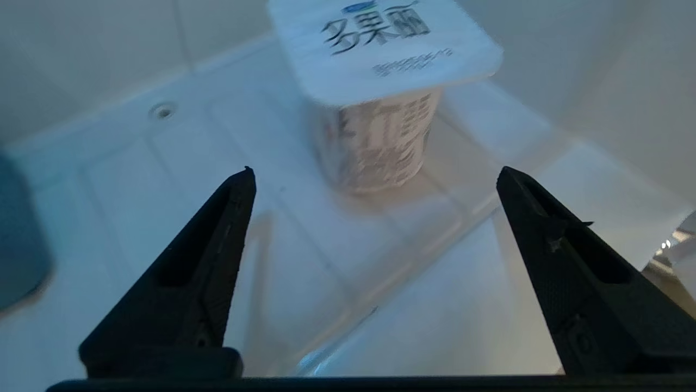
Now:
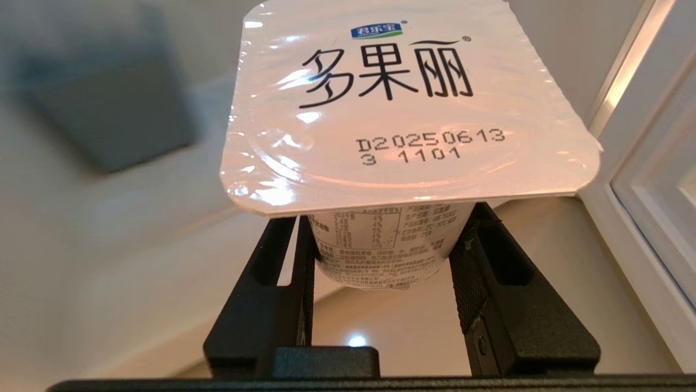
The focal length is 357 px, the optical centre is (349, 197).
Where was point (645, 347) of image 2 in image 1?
out of view
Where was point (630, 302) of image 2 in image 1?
out of view
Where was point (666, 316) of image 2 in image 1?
out of view
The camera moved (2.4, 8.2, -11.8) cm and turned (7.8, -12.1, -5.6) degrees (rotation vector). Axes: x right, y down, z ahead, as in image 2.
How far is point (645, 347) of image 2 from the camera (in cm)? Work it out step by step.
Match in image 1: out of view, so can't triangulate
Estimated depth ≈ 20.5 cm
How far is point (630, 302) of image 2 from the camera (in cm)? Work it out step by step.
Match in image 1: out of view, so can't triangulate
Estimated depth ≈ 22.2 cm
